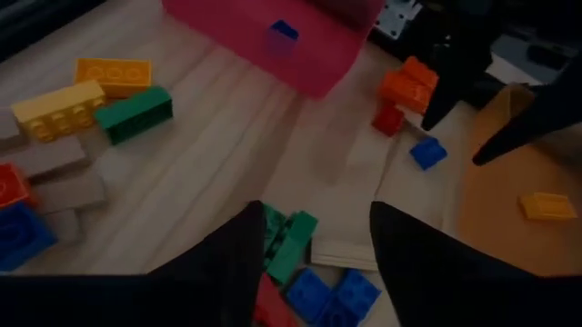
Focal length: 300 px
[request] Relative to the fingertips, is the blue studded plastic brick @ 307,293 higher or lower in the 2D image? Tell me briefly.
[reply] In the 2D image, the blue studded plastic brick @ 307,293 appears lower than the fingertips.
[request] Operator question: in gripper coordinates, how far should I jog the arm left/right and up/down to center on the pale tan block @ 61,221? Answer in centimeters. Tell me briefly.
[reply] Move 18.8 centimeters left and 6.0 centimeters down.
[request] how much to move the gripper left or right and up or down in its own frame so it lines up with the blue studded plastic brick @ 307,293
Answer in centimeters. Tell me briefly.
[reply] Shift 0.2 centimeters right and 13.2 centimeters down.
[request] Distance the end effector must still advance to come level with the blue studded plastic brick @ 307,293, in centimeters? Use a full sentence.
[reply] The fingertips would come level with the blue studded plastic brick @ 307,293 after a forward move of 10.2 centimeters.
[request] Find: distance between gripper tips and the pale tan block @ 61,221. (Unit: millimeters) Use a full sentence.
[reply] The gap between the jaw tips and the pale tan block @ 61,221 is about 220 millimeters.
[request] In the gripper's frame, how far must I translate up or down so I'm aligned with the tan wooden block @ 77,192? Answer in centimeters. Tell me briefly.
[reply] It's 4.4 centimeters down in the gripper's frame.
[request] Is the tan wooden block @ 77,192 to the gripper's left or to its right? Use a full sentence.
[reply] The tan wooden block @ 77,192 is positioned to the gripper's left.
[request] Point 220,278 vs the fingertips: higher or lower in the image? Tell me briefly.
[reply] In the image, point 220,278 appears lower than the fingertips.
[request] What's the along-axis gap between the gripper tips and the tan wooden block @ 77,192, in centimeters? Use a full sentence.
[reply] For the fingertips to be even with the tan wooden block @ 77,192, the arm must advance 11.7 centimeters.
